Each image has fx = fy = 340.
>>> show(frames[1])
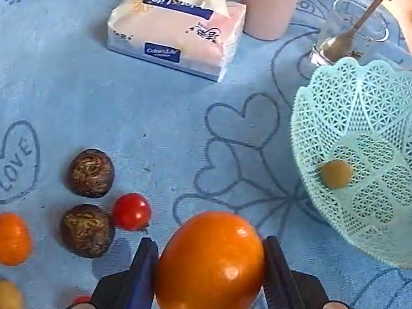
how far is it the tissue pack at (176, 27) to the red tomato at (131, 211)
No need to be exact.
They're about 18 cm apart.
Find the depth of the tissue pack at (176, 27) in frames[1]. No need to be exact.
31 cm from the camera.
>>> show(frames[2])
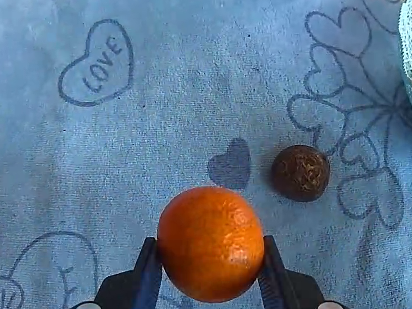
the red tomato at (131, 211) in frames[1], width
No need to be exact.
Best guess: 3 cm.
